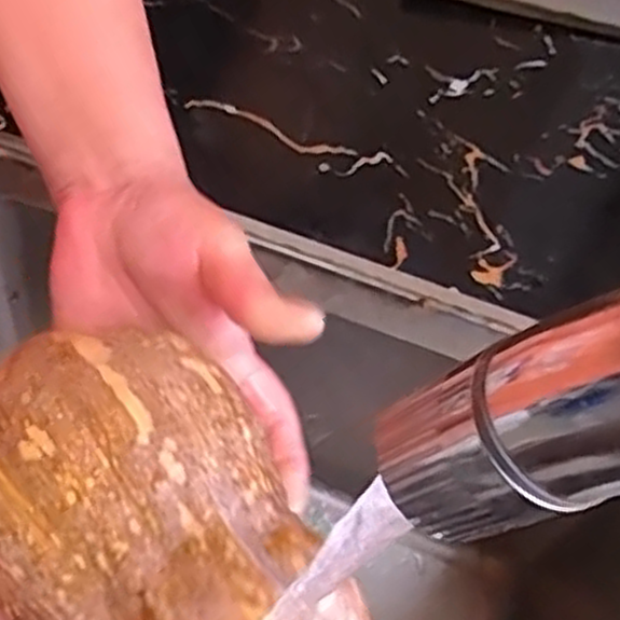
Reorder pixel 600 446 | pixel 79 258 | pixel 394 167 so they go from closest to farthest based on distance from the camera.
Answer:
pixel 600 446, pixel 79 258, pixel 394 167

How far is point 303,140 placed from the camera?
54.4cm

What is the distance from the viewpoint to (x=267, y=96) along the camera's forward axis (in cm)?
55.9

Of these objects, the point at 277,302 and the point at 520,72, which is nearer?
the point at 277,302

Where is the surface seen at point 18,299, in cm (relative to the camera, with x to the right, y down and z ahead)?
(-20.6, -0.8, 57.8)

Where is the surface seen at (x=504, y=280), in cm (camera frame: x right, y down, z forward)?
(10.8, -1.6, 49.8)

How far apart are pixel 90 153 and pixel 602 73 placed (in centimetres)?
42.8

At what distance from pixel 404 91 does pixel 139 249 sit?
327mm

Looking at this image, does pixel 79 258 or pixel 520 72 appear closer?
pixel 79 258

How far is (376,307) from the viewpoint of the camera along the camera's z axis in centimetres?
49.5

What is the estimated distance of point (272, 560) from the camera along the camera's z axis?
0.240 metres

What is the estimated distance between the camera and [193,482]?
246 millimetres

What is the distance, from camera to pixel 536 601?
1.912 ft

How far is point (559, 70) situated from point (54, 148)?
16.02 inches

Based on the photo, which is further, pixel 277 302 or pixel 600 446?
pixel 277 302

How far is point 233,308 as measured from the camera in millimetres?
301

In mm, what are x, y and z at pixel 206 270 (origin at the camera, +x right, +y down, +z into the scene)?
(-38, -14, 305)

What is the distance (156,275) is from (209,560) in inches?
4.85

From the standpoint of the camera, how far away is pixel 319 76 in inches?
23.02

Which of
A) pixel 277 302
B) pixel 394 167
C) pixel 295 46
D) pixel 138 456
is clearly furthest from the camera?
pixel 295 46

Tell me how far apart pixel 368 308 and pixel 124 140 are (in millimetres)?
201

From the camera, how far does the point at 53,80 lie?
1.162 ft

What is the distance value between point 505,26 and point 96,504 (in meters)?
0.534
